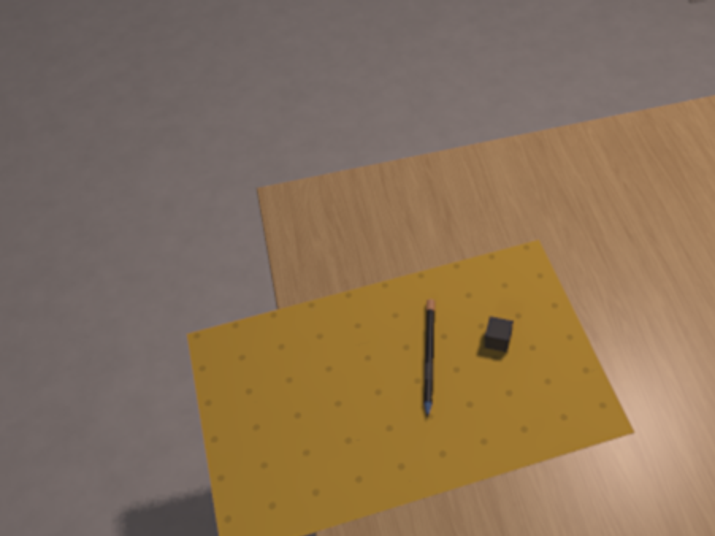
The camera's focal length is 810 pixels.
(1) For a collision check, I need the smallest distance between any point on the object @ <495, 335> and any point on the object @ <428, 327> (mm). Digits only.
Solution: 56
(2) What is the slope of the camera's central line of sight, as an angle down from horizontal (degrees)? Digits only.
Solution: 53
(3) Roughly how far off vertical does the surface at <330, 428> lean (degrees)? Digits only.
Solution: 90
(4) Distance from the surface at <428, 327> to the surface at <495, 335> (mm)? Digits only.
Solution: 79
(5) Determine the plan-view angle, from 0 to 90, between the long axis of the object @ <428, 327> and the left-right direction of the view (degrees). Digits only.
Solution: 86
